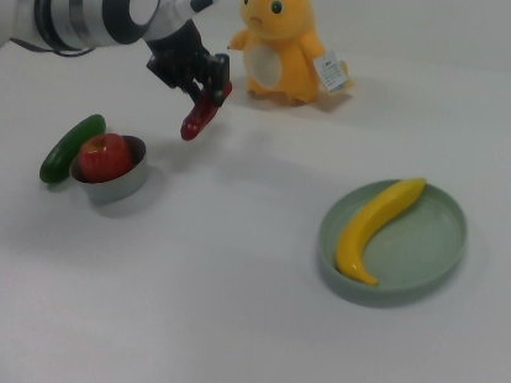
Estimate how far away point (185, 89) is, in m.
1.180
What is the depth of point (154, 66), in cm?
115.8
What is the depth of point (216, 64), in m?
1.112
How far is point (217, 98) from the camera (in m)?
1.180
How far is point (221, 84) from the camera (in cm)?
114.2
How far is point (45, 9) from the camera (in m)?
0.930
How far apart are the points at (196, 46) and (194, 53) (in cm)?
1.1
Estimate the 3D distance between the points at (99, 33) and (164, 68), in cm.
25.5
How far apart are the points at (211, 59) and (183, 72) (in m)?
0.061
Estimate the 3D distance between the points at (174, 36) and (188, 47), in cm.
3.0
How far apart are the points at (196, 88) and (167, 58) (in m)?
0.125
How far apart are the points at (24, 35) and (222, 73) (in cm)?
29.2
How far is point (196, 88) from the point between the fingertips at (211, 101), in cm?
3.2
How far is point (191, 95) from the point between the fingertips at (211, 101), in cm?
3.5
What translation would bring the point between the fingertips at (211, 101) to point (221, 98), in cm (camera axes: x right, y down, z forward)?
2.0, -0.6, -2.9
